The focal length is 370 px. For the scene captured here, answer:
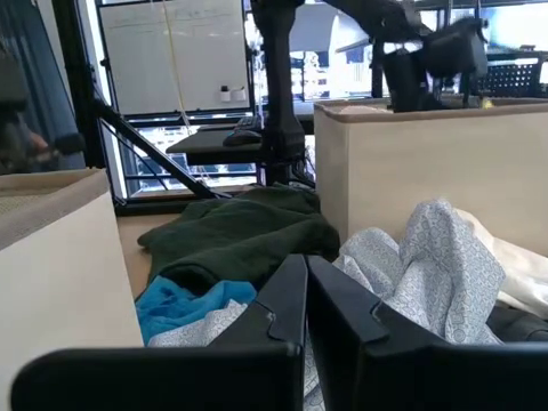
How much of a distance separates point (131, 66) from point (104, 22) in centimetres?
45.5

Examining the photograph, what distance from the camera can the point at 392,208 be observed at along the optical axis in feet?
1.524

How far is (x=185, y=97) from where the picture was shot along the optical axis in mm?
3463

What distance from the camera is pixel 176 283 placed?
16.65 inches

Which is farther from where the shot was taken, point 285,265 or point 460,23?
point 460,23

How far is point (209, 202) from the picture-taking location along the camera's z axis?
2.302ft

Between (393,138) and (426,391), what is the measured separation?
0.421 m

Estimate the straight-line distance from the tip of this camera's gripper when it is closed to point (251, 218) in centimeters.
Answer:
48.4

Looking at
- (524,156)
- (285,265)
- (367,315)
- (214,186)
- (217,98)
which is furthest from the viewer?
(217,98)

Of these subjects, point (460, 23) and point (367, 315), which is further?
point (460, 23)

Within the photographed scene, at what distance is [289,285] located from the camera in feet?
0.267

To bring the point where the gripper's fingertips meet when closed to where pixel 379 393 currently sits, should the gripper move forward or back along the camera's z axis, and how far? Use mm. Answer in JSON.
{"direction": "back", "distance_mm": 56}

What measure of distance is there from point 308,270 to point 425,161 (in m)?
0.397

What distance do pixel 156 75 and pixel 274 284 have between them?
374.3 centimetres

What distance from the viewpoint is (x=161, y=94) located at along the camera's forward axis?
3.477 meters

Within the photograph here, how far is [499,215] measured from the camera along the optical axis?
475 mm

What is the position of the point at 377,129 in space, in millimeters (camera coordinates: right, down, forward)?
(119, -88, 428)

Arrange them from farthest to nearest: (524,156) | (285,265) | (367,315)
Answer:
(524,156), (285,265), (367,315)

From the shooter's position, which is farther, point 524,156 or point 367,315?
point 524,156

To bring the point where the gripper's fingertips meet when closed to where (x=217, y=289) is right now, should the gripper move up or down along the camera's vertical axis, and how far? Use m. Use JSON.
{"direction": "down", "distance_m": 0.069}

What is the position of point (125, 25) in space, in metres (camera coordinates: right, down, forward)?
(-1.368, -1.649, 3.370)

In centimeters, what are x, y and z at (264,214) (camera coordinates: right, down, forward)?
(-1.6, 1.4, 59.1)

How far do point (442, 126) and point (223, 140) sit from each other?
100.0 cm

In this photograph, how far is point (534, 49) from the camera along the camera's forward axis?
2.213 metres

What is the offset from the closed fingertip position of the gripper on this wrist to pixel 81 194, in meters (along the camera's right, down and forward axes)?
(-0.101, -0.024, 0.064)

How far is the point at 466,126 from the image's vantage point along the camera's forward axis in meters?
0.429

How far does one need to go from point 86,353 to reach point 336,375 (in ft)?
0.174
